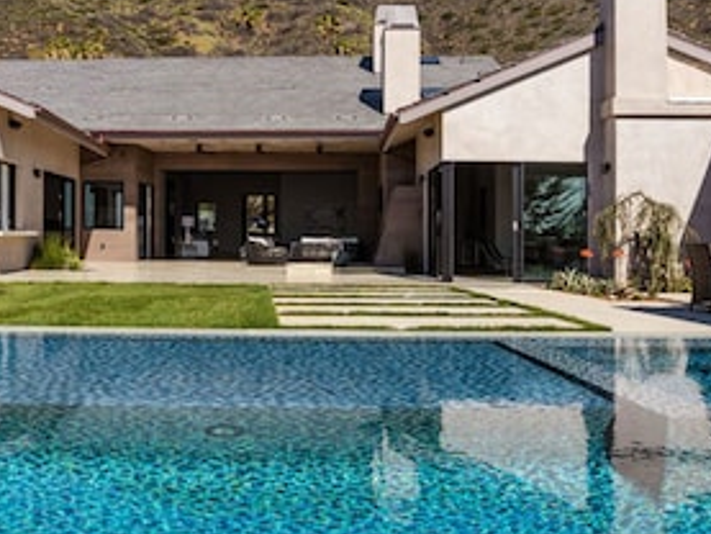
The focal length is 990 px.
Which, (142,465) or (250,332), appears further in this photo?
(250,332)

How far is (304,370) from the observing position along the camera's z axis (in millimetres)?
9661

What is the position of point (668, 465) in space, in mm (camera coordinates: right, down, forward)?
(1916, 1220, 6366)

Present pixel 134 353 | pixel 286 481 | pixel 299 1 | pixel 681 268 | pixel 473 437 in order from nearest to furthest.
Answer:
pixel 286 481
pixel 473 437
pixel 134 353
pixel 681 268
pixel 299 1

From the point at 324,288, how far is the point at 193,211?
47.8 feet

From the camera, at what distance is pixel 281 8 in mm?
73301

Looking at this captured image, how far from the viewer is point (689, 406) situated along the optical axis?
826 centimetres

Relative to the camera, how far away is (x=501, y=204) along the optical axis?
72.6 feet

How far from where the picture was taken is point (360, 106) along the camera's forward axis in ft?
93.1

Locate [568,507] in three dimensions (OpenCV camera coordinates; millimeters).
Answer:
(1128, 1279, 5488)

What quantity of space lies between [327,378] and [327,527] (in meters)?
4.20

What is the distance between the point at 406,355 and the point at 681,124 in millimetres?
11838

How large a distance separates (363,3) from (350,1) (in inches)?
39.5

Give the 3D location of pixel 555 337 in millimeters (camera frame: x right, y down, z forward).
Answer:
(2401, 844, 12326)

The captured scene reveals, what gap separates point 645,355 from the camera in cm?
1104

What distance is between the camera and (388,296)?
57.1 ft

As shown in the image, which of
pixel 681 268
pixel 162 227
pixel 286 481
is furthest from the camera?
pixel 162 227

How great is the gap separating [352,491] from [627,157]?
15.8 meters

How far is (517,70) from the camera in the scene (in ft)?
68.2

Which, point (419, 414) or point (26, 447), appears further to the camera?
point (419, 414)

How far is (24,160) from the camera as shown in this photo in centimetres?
2126

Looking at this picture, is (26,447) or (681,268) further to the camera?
(681,268)

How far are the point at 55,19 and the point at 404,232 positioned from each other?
49576 millimetres
